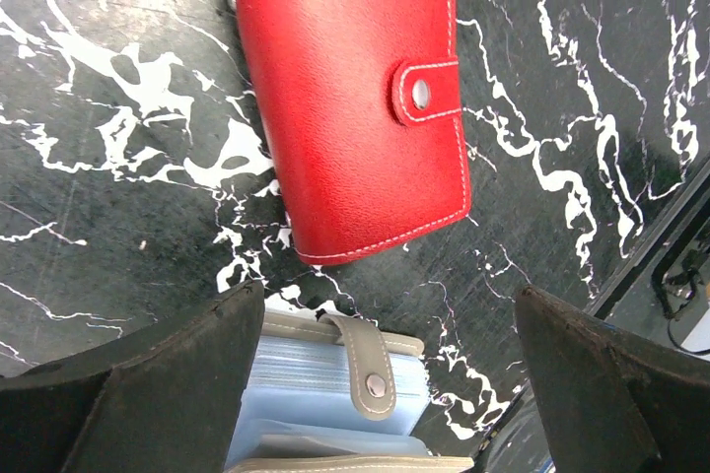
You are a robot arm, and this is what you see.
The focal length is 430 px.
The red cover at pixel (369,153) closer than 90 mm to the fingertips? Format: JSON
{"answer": true}

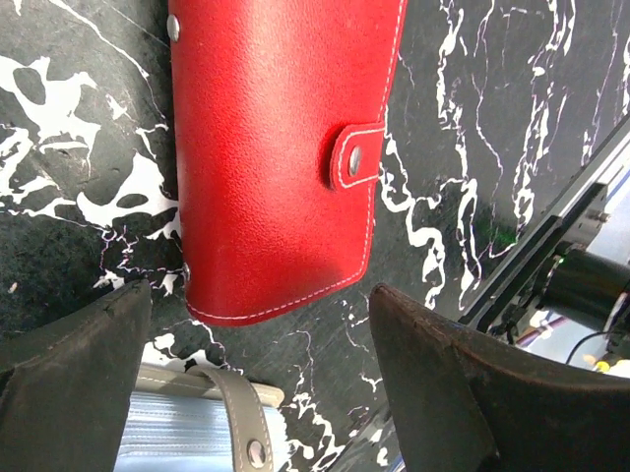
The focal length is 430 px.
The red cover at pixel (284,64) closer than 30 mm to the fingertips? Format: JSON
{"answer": false}

